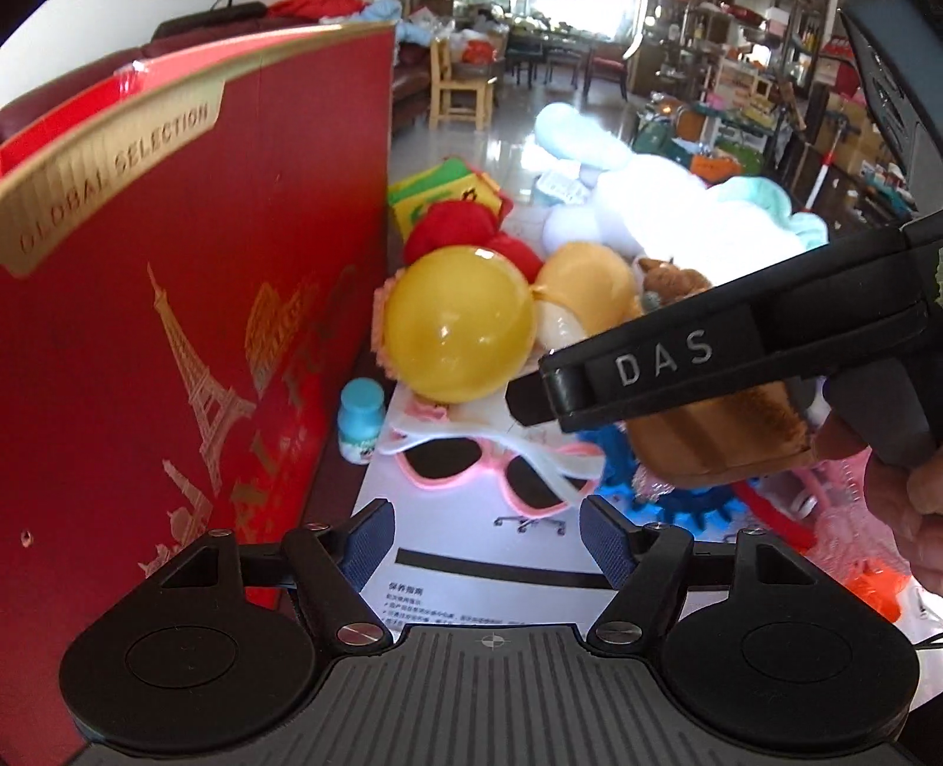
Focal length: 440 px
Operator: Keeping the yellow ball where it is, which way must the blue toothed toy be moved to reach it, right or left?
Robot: left
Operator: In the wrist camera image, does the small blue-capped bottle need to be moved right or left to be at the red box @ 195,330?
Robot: left
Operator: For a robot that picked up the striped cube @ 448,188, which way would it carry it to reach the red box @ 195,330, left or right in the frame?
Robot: left
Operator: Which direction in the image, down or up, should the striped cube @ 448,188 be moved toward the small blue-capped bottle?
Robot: down
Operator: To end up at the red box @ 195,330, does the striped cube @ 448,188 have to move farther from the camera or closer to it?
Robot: closer
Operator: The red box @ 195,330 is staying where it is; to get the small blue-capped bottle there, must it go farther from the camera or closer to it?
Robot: closer
